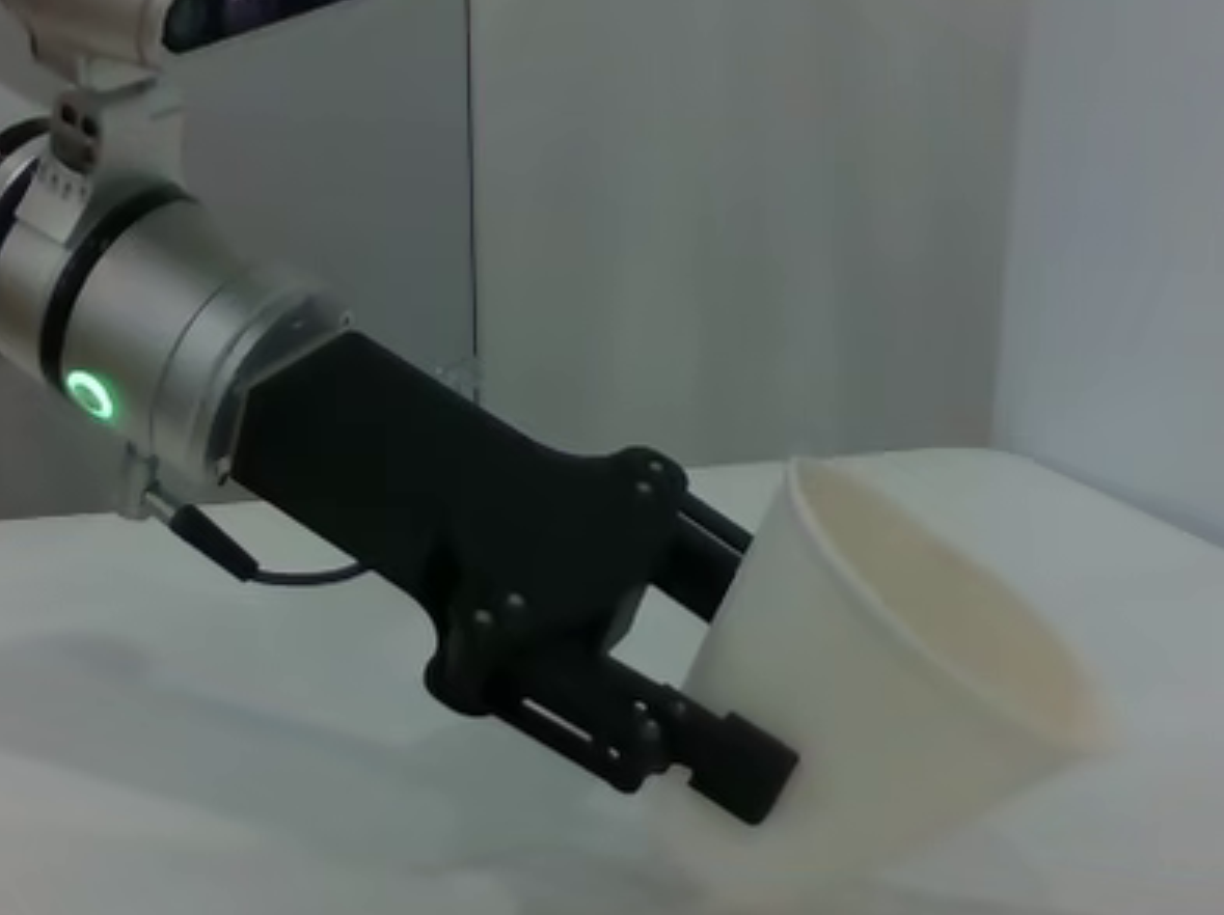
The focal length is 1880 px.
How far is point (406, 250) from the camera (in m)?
1.615
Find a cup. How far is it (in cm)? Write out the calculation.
Location: (929, 698)
Opposite edges: (754, 546), (921, 849)
Apparent size = √((921 - 754)² + (849 - 546)²) = 346 px
Actual size ≈ 7.3 cm
Depth = focal length × actual size / apparent size = 1880 × 7.3 / 346 = 39.7 cm
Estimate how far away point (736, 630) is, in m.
0.401
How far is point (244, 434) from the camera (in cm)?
40.9
